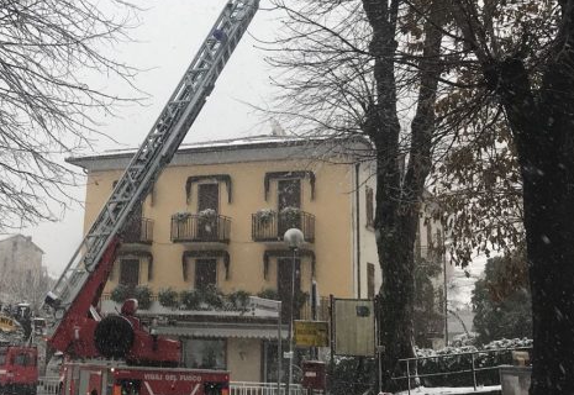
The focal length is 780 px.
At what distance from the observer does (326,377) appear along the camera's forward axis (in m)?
19.4

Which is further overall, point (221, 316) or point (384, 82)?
point (221, 316)

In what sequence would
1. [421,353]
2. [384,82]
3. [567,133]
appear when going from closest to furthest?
[567,133], [384,82], [421,353]

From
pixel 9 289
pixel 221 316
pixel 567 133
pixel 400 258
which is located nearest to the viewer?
pixel 567 133

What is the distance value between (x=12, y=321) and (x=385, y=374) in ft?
64.3

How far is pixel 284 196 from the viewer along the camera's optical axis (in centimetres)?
3470

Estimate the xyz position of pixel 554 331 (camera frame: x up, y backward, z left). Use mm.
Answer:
(-1300, -8109, -2607)

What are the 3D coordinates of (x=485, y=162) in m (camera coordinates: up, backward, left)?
(0.53, -11.69, -2.86)

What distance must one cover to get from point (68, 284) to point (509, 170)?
885cm

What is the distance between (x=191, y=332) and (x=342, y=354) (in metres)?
13.5

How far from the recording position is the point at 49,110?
9048 millimetres

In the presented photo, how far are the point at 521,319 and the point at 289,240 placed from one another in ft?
59.4

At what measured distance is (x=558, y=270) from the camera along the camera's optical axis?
26.7ft

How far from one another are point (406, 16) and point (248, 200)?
26376 millimetres

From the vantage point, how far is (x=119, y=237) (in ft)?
49.6

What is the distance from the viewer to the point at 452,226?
12.1 m

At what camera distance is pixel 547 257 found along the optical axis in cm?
820

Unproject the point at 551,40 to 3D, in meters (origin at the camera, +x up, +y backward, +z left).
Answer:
(1.76, -8.89, -2.91)

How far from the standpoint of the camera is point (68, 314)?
15551 mm

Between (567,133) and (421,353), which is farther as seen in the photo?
(421,353)

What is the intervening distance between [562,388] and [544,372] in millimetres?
215

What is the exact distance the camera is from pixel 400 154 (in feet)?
45.4

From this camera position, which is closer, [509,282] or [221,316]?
[509,282]
